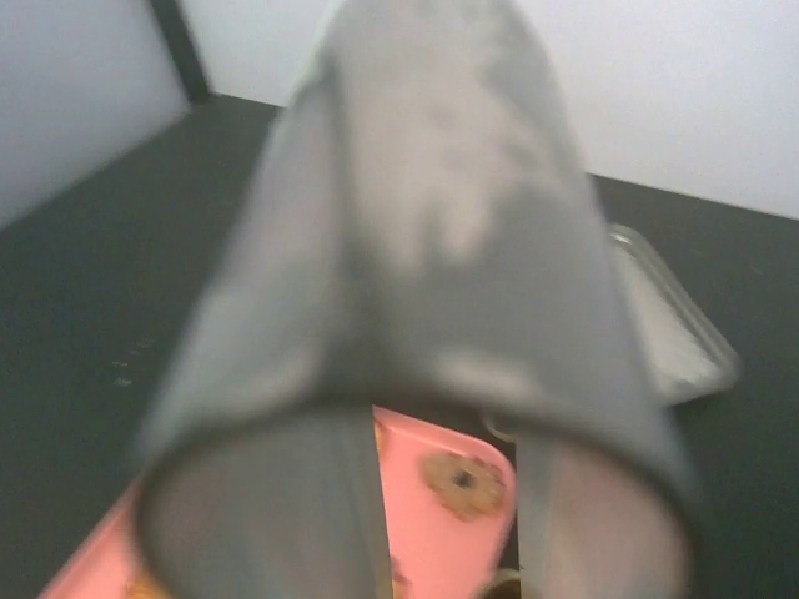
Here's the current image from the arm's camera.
The pink tray seen at (443, 548) is at a depth of thirty-one centimetres.
In reality, the brown cookie seen at (462, 479) is three centimetres wide.
Based on the photo, the length of the brown cookie seen at (462, 479) is estimated at five centimetres.
The brown cookie seen at (462, 479) sits thirty-three centimetres from the camera.
